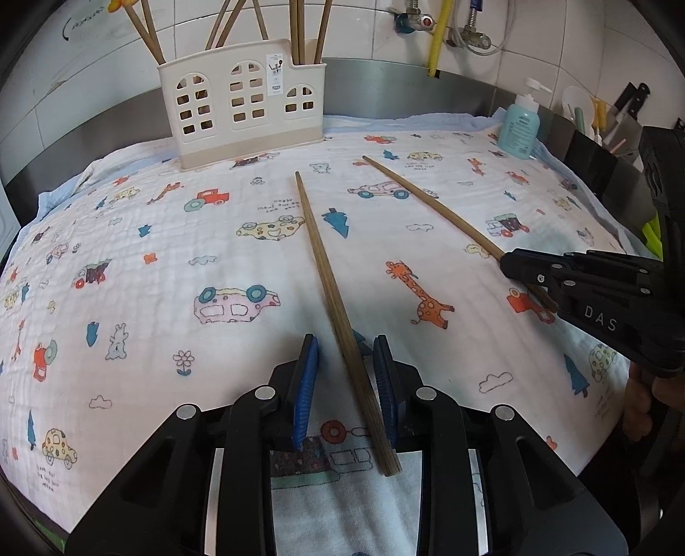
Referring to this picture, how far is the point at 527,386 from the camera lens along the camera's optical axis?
0.111 metres

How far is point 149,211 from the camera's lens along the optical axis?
20.3 centimetres

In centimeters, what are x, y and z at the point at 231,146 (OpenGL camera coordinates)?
(-13.4, 15.4, -26.4)

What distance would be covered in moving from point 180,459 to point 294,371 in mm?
54

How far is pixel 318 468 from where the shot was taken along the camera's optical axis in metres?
0.088

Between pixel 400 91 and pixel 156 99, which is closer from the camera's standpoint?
pixel 156 99

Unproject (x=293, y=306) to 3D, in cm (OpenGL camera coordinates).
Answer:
(-2.9, -1.6, -14.3)

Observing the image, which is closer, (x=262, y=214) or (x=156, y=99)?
(x=262, y=214)

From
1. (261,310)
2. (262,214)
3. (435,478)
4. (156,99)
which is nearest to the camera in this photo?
(435,478)

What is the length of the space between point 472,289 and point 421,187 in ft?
0.414

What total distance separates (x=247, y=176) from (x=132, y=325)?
18.0cm

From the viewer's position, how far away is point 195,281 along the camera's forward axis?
0.151 metres

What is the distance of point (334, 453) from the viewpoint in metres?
0.093

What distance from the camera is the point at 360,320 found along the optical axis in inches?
5.47

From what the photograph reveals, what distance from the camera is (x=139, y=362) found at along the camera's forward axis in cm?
11.0

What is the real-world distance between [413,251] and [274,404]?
5.43 inches

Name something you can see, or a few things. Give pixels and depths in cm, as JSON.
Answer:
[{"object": "cartoon-print cloth", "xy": [129, 240], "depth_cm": 17.6}, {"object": "cream utensil holder", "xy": [240, 107], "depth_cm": 23.3}, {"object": "teal pump bottle", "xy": [520, 128], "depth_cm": 33.4}]

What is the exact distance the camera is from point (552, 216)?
0.766 ft
